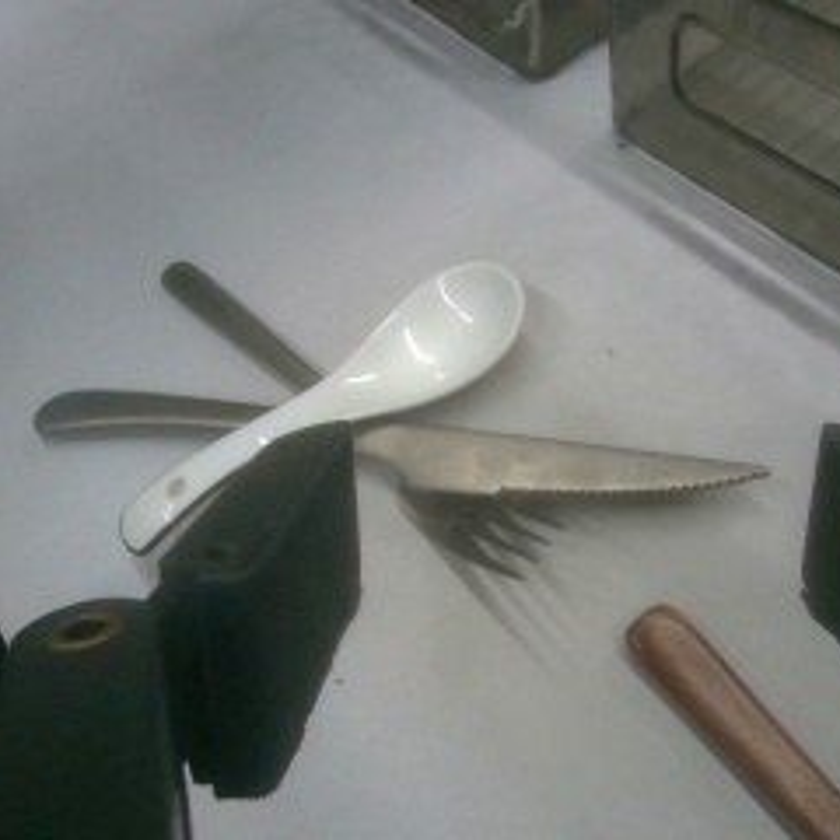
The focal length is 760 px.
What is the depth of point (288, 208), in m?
0.292
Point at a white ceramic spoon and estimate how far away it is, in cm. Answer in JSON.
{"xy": [446, 337], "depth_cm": 23.4}
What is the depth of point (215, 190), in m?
0.302
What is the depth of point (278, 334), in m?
0.261
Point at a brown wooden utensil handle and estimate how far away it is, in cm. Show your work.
Location: (677, 656)
Endpoints: (729, 754), (773, 714)
Apparent span = sqrt((773 - 729)**2 + (754 - 714)**2) = 59 px
True span ~ 1.4 cm
Depth = focal length * true span / apparent span = 760 * 1.4 / 59 = 18.0 cm
